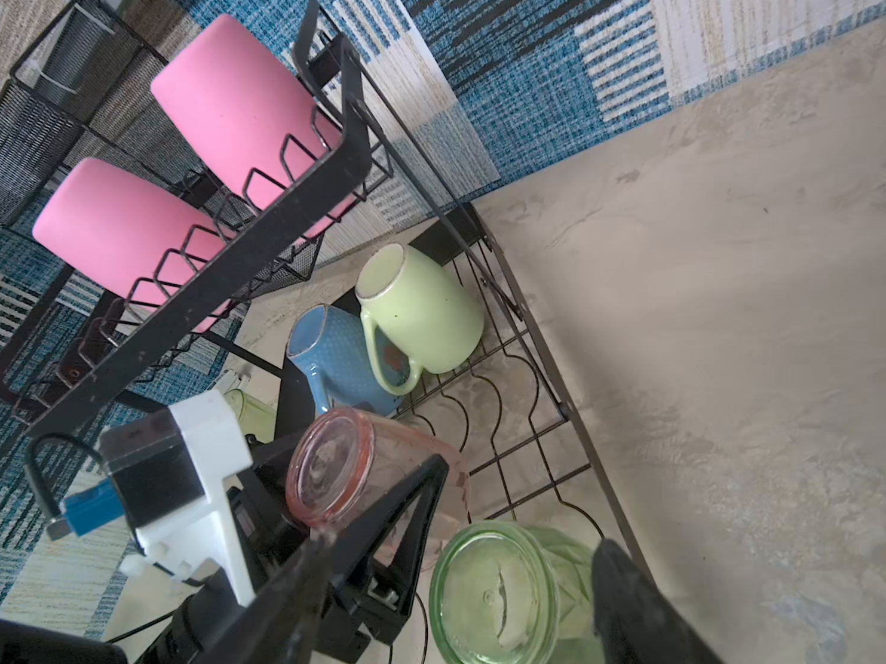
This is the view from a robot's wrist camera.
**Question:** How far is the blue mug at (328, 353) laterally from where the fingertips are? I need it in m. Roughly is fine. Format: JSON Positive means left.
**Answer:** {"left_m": 0.12}

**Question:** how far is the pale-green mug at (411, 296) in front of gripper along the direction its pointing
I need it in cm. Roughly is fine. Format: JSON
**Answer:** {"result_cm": 25}

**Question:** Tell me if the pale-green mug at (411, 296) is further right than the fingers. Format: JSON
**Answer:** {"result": false}

